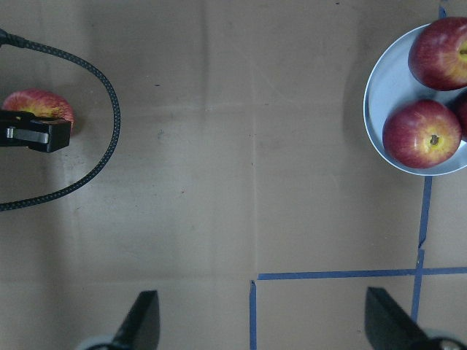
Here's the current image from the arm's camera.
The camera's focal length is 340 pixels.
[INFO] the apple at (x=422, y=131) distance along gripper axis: 8.6 inches.
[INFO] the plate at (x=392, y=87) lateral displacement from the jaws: Right by 7.1 inches.
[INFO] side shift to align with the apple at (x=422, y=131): Right by 7.5 inches.
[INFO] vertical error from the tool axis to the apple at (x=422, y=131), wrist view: Up by 3.3 inches.
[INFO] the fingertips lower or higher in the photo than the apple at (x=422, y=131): Lower.
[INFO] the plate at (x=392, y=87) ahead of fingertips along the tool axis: 10.8 inches.
